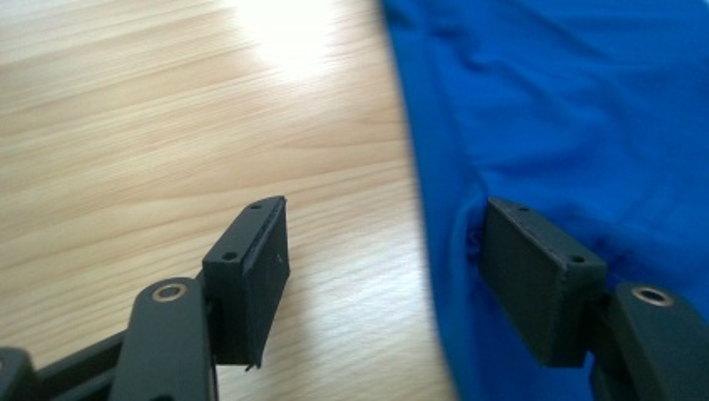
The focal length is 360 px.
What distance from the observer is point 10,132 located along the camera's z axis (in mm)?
145

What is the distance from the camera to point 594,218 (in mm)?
104

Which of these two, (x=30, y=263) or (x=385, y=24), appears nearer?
(x=30, y=263)

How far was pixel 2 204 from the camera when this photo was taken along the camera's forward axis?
128 millimetres

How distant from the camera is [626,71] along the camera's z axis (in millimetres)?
150

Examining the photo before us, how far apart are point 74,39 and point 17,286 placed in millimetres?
127

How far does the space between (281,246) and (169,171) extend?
7.0 cm

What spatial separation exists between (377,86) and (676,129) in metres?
0.11

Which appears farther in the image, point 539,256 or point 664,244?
point 664,244

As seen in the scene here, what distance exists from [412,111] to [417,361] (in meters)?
0.09

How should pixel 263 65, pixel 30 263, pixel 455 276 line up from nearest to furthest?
pixel 455 276
pixel 30 263
pixel 263 65

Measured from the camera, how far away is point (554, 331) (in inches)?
2.64

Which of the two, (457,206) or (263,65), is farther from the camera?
(263,65)

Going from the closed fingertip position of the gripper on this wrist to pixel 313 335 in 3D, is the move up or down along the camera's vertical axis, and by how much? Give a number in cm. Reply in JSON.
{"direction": "down", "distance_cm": 3.1}

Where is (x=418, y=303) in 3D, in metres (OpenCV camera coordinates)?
(0.019, 0.030, 0.108)

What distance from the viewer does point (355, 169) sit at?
0.13m

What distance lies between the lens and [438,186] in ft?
0.38

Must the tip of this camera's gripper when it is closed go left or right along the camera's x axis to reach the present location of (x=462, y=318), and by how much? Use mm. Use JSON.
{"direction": "right", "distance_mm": 18}

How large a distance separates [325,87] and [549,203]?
3.87 inches

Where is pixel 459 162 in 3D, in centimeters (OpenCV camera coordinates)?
(3.5, -1.3, 12.0)

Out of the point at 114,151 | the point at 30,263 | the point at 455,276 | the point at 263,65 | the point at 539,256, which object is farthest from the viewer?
the point at 263,65

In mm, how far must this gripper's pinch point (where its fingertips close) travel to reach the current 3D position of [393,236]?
8

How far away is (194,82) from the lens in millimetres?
159

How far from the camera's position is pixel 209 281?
66mm

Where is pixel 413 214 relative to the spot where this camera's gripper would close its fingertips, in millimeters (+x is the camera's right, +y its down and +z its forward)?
(10, -3, 8)

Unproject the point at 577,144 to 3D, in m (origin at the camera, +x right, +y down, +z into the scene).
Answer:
(0.077, -0.019, 0.124)

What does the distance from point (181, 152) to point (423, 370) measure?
0.374ft
